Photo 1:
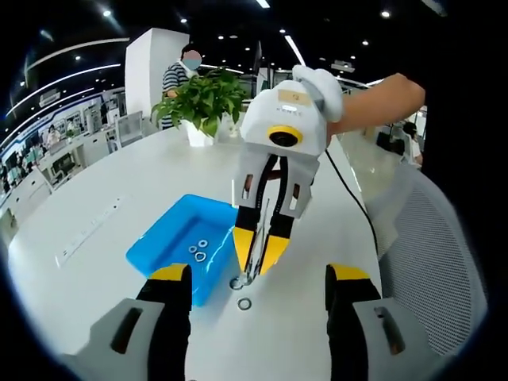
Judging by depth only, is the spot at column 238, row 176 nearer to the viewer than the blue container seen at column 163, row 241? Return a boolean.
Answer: True
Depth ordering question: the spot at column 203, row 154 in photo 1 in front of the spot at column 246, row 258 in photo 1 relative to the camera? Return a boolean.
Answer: False
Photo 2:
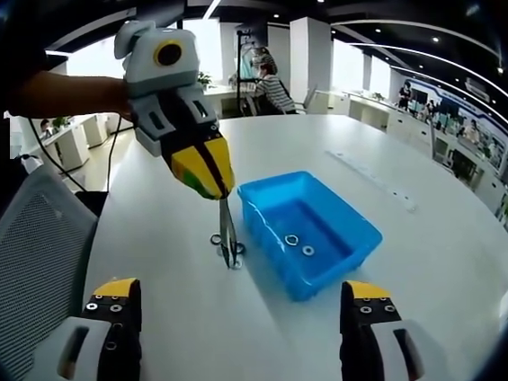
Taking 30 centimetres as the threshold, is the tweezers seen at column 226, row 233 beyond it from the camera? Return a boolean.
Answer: False
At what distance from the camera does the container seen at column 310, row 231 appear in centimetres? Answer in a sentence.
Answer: From the lens, the container seen at column 310, row 231 is about 25.9 centimetres away.
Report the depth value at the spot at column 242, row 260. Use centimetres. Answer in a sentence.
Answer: The estimated depth of the spot at column 242, row 260 from the camera is 22.1 centimetres.
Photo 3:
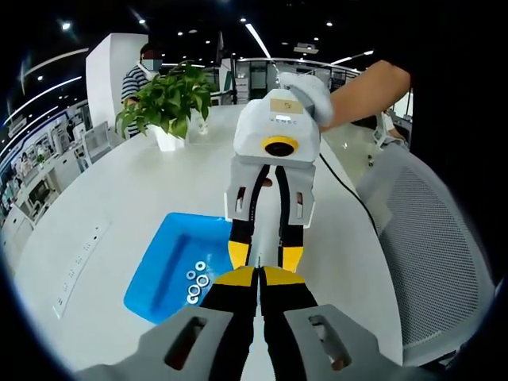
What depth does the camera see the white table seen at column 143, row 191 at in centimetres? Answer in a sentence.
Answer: Measured from the camera, the white table seen at column 143, row 191 is 37.7 centimetres away.
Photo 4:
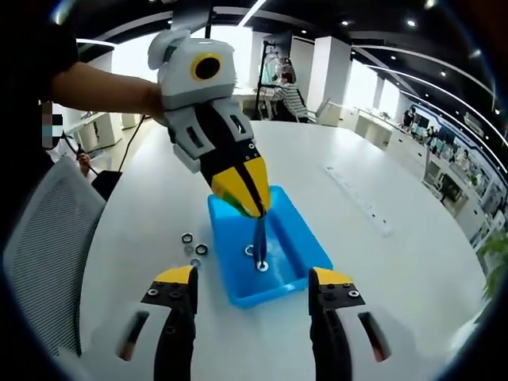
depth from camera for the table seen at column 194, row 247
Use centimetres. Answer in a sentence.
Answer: The z-distance from the camera to the table seen at column 194, row 247 is 23.3 centimetres.
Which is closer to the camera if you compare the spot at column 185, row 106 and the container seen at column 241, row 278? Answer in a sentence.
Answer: Of the container seen at column 241, row 278 and the spot at column 185, row 106, the one nearer the lens is the spot at column 185, row 106.
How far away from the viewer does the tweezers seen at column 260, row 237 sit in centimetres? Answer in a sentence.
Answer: Looking through the camera, the tweezers seen at column 260, row 237 is about 16.2 centimetres away.
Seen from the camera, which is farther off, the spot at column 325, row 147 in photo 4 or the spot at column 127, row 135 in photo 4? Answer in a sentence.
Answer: Checking the spot at column 325, row 147 in photo 4 against the spot at column 127, row 135 in photo 4, the farther from the camera turns out to be the spot at column 127, row 135 in photo 4.
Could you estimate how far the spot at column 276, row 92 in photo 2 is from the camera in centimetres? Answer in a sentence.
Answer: The spot at column 276, row 92 in photo 2 has a depth from the camera of 209.4 centimetres.
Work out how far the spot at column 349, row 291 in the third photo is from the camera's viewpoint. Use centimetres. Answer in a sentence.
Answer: The spot at column 349, row 291 in the third photo lies at roughly 18.1 centimetres from the camera.
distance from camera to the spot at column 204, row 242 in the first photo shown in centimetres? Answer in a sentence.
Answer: The spot at column 204, row 242 in the first photo shown is at a depth of 26.1 centimetres.
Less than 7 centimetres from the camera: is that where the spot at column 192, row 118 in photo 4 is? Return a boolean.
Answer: False
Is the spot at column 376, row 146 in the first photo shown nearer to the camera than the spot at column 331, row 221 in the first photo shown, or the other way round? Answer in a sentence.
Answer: Of the spot at column 376, row 146 in the first photo shown and the spot at column 331, row 221 in the first photo shown, the one nearer the lens is the spot at column 331, row 221 in the first photo shown.
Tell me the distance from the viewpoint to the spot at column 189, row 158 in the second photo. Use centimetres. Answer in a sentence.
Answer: The estimated depth of the spot at column 189, row 158 in the second photo from the camera is 13.8 centimetres.
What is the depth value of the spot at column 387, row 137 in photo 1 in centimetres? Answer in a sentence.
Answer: The depth of the spot at column 387, row 137 in photo 1 is 367.0 centimetres.
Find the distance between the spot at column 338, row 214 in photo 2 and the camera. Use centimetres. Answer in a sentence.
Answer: The depth of the spot at column 338, row 214 in photo 2 is 24.5 centimetres.
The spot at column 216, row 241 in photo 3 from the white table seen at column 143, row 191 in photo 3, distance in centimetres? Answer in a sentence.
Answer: The spot at column 216, row 241 in photo 3 and the white table seen at column 143, row 191 in photo 3 are 28.1 centimetres apart.
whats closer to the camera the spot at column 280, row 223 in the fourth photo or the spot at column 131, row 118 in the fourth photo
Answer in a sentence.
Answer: Comparing the spot at column 280, row 223 in the fourth photo with the spot at column 131, row 118 in the fourth photo, the nearer to the camera is the spot at column 280, row 223 in the fourth photo.
